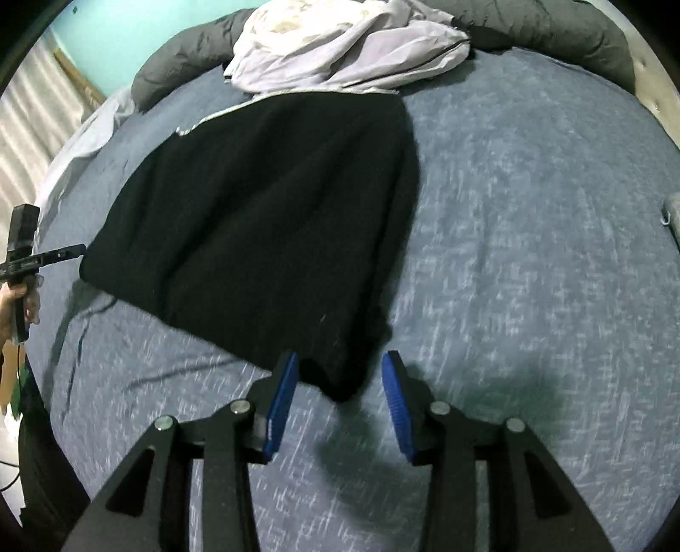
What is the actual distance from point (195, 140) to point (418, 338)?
37.6 centimetres

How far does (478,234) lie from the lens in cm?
17.0

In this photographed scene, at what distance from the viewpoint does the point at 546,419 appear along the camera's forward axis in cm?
10.5

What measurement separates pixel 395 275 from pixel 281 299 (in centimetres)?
7.9

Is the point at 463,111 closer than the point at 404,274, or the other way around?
the point at 404,274

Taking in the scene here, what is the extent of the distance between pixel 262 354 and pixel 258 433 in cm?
10.2

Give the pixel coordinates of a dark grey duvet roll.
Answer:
[553, 34]

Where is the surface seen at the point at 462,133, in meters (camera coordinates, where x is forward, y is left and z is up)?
(0.213, -0.128, 0.163)

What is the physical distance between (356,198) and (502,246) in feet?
0.376

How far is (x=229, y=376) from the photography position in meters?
0.174

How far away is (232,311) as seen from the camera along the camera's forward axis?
17.8 cm

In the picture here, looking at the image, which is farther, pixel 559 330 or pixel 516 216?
pixel 516 216

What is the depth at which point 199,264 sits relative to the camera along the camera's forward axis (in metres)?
0.200

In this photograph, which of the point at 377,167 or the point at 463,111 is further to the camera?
the point at 463,111

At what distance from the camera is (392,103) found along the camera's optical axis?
8.64 inches

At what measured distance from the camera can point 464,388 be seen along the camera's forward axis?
0.132 m

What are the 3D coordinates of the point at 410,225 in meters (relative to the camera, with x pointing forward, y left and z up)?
(0.185, -0.053, 0.048)

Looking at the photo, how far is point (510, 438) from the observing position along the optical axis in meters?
0.058
